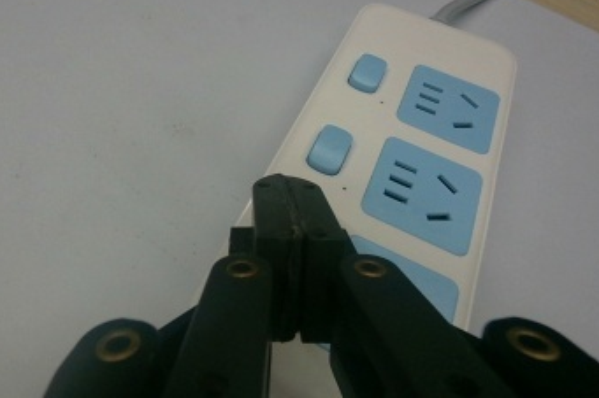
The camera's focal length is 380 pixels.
need width of the switch at [329, 149]
Give it in meters. Just the number.
Answer: 0.012
